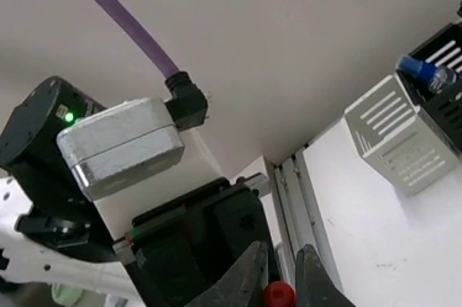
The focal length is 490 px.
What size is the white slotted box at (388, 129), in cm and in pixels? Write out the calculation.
Actual span ≈ 13.0 cm
Edges: (363, 95), (429, 184)
Apparent span = √((429 − 363)² + (184 − 95)²) = 111 px
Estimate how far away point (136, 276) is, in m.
0.219
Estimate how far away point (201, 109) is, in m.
0.199
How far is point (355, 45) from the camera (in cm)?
70.7
